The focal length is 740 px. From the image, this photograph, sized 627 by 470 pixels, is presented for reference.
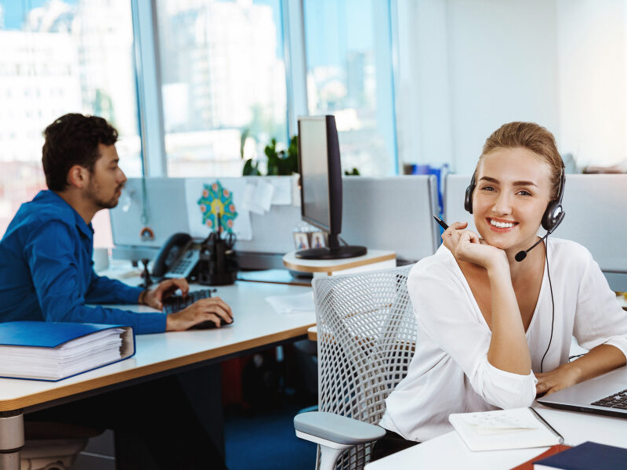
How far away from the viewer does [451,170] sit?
5.84m

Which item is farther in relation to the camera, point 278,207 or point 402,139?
point 402,139

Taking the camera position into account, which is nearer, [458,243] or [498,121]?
[458,243]

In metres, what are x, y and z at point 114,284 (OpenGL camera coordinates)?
(-0.66, -0.17, -2.46)

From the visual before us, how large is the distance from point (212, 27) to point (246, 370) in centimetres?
246

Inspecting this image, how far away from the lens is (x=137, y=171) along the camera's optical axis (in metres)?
4.42

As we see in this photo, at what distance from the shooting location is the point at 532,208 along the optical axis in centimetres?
140

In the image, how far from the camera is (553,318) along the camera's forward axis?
1.42 metres

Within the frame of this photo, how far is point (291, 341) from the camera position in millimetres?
1984

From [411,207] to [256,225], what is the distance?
0.71 m

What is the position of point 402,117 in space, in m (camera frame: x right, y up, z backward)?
(0.70, 0.93, -5.81)

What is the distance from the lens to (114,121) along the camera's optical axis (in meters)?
4.26

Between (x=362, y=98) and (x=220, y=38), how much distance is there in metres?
1.31

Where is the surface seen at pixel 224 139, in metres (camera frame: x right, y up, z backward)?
(-0.58, 0.63, -4.83)

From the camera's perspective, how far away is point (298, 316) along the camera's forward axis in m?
2.11

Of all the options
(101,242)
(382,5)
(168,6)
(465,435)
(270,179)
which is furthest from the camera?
(382,5)

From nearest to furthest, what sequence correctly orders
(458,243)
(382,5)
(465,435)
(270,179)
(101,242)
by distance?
(465,435), (458,243), (270,179), (101,242), (382,5)

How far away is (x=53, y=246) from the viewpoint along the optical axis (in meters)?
1.94

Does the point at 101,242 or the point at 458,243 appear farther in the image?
the point at 101,242

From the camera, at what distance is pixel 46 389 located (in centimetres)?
151

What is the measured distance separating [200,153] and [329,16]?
1.57 metres

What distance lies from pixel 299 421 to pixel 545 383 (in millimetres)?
445

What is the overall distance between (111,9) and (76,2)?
0.25 meters
